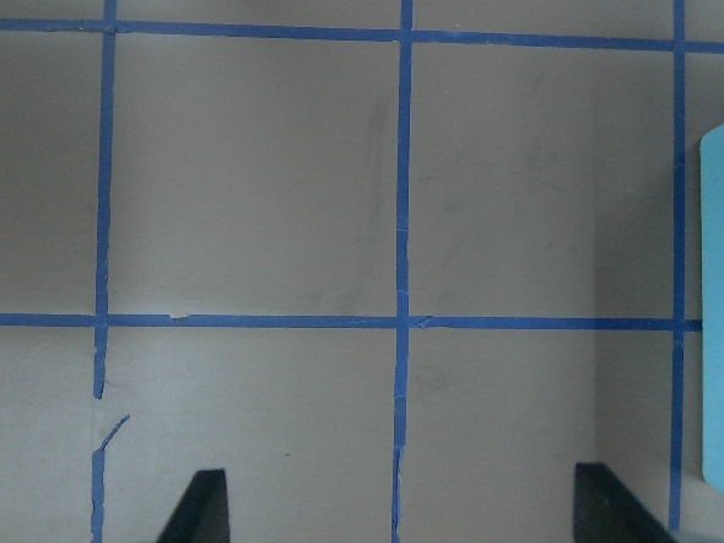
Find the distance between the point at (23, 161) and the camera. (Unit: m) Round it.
0.46
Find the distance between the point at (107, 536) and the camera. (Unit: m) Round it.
0.46
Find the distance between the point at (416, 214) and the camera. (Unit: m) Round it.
0.48
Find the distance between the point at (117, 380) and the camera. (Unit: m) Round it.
0.46
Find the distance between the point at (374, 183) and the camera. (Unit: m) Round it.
0.47
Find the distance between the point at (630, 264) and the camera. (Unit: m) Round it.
0.49
